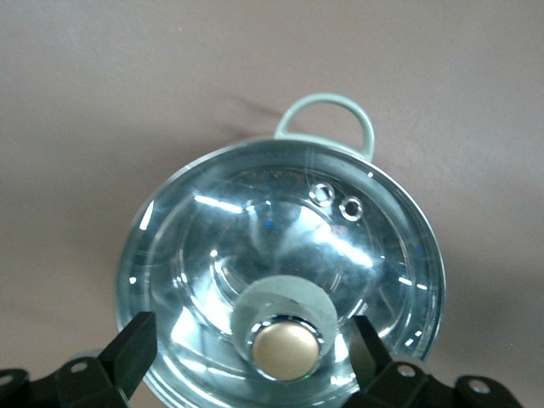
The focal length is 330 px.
Range to pixel (52,47)? (in centimetres)
=> 32.7cm from the camera.
How far back from the lens is pixel (59,132)? (in centimetres)
=> It's 34.3cm away.
Estimate depth: pixel (27,31). (in centimetres)
=> It's 32.4cm away.
How far does pixel (22,82) lie from the point of view of this shot? (in centimetres)
=> 33.2cm or so.
what is distance of pixel (285,84) to the camera
(in centimetres)
=> It's 34.0cm away.
Find the distance between pixel (526,173) and the camera. (in centimetres)
=> About 36.4cm.
distance camera pixel (283,71)
(in centimetres)
=> 33.7cm from the camera.
